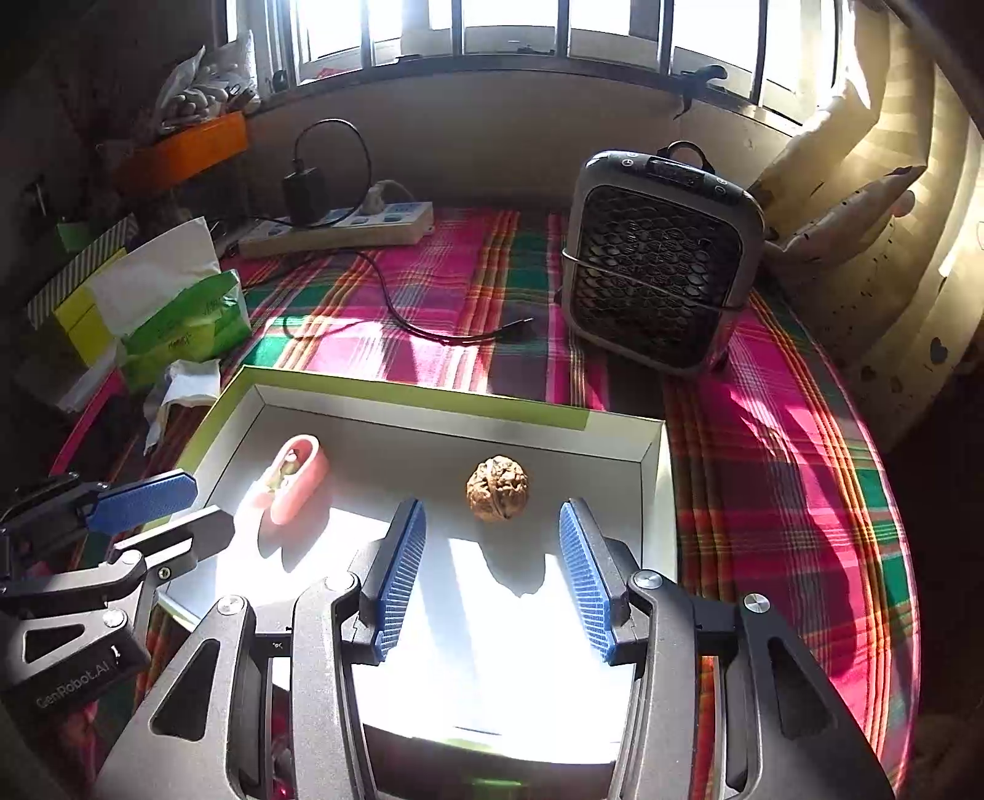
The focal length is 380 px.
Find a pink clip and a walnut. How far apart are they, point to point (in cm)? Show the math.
Pink clip: at (299, 468), depth ≈ 17.4 cm
Walnut: at (497, 490), depth ≈ 15.8 cm
Offset across the image ≈ 10.0 cm
Depth offset = 17.4 − 15.8 = 1.6 cm
Distance = √(offset across the image² + depth offset²) = √(10.0² + 1.6²) = 10.1 cm
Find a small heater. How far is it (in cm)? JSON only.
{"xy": [664, 240], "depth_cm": 17.4}
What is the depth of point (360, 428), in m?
0.207
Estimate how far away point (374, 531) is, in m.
0.168
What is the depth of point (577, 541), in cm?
9.7
